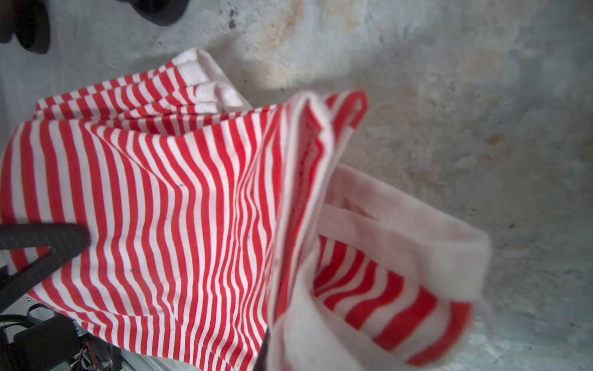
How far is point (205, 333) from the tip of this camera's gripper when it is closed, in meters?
0.109

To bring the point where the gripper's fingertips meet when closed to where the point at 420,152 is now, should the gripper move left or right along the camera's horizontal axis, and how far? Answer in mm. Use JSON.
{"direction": "right", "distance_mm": 67}

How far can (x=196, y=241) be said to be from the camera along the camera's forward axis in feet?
0.485

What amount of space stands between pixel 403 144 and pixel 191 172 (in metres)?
0.123

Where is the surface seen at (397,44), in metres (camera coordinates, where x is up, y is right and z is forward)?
(0.070, 0.054, 0.100)

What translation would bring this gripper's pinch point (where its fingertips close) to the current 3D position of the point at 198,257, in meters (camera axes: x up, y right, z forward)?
(0.011, -0.062, 0.057)

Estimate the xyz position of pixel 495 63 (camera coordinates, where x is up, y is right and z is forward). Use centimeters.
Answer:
(5.2, 8.7, 8.6)

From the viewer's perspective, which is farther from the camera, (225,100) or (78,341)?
(78,341)

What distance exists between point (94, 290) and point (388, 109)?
228 millimetres

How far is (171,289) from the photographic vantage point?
0.531 feet

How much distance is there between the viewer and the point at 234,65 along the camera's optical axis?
5.62 inches

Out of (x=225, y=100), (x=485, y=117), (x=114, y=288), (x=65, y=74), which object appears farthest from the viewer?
(x=65, y=74)

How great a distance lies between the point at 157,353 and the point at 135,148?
16.3cm

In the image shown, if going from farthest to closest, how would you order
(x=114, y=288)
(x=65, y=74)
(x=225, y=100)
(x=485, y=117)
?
(x=65, y=74) → (x=114, y=288) → (x=225, y=100) → (x=485, y=117)

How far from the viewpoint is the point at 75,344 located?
306 mm

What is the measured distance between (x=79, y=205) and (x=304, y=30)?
0.585ft

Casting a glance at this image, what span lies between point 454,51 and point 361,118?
4.4 cm

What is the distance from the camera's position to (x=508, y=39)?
0.083 m

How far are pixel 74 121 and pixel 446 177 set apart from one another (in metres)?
0.214

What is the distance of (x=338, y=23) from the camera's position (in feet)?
0.361

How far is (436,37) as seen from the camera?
0.305ft

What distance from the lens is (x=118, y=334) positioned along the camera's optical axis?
0.177 meters

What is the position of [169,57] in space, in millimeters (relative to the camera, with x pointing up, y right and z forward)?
(108, -95, 170)

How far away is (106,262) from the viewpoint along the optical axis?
15.3 centimetres

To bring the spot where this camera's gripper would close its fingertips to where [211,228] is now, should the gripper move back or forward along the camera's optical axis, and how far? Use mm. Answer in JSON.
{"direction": "forward", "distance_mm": 48}

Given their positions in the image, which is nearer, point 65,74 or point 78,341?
point 65,74

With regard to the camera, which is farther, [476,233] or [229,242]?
[229,242]
